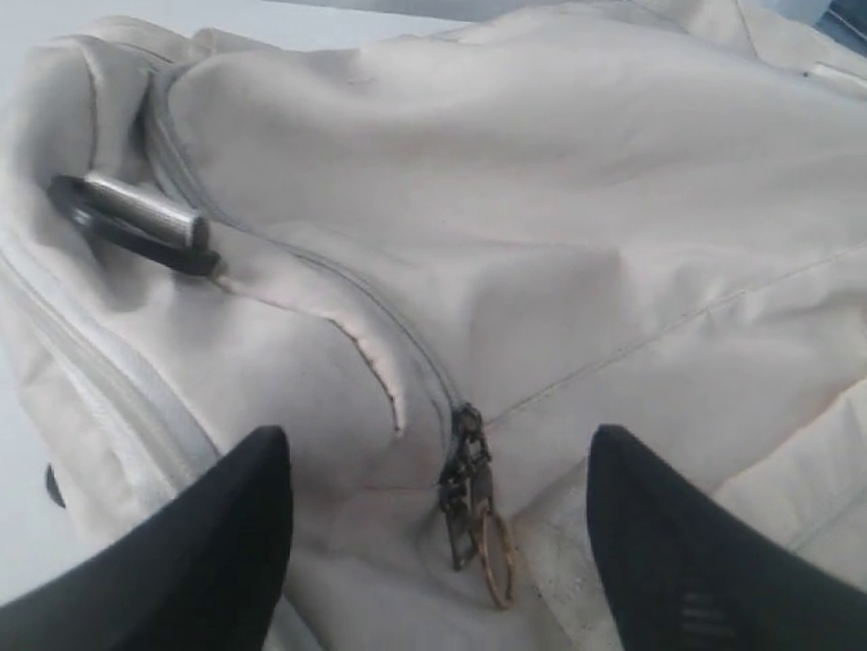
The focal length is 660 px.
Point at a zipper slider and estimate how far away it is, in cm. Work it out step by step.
Pixel: (468, 505)
Endpoints: (453, 414), (492, 598)
Apparent size = sqrt((492 - 453)^2 + (598 - 414)^2) = 188 px
Real size ≈ 5.8 cm
Distance from the camera = focal length * real size / apparent size = 660 * 5.8 / 188 = 20.4 cm
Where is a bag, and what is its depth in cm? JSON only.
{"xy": [537, 224], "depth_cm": 31.5}
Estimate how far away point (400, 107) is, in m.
0.287
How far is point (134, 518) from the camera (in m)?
0.128
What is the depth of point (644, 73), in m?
0.302
